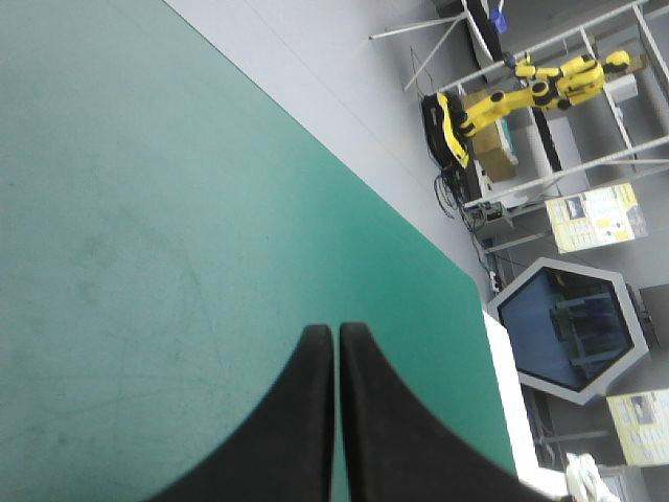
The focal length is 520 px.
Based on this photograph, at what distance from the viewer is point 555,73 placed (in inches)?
188.73

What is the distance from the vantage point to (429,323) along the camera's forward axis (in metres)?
0.807

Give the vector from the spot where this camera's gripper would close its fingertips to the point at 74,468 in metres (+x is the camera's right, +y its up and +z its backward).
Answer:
(-0.138, -0.098, -0.159)

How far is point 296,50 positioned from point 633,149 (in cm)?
362.2

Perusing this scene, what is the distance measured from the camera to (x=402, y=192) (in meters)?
3.821

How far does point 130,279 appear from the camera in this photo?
1.136ft

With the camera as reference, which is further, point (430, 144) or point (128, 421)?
point (430, 144)

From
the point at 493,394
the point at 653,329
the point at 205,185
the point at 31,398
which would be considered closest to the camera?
the point at 31,398

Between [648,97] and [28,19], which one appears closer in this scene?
[28,19]

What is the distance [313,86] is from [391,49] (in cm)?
192.5

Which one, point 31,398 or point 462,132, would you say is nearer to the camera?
point 31,398

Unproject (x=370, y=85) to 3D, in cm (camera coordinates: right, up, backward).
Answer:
(29.8, 105.8, -389.7)

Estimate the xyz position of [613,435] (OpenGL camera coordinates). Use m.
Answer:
(2.557, -1.907, -4.734)

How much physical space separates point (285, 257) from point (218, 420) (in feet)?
0.594

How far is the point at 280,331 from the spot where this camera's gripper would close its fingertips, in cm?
36.0

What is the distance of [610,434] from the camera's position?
4.744 meters

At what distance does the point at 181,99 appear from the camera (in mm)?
450

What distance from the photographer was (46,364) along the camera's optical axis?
11.15 inches

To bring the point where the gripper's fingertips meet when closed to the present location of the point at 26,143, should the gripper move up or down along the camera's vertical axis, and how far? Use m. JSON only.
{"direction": "up", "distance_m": 0.081}

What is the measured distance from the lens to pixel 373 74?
4.020m

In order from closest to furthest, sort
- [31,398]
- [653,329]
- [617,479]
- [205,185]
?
1. [31,398]
2. [205,185]
3. [617,479]
4. [653,329]

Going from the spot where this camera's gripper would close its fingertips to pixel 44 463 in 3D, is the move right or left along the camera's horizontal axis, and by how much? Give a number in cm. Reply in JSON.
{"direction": "left", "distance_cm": 14.8}

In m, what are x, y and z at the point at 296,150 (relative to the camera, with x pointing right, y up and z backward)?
(-0.041, 0.089, -0.606)

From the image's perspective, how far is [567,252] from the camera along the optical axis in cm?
534.7

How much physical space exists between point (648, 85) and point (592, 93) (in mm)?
935

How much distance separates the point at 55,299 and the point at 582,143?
5.972m

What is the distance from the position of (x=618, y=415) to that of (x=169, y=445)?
17.476 feet
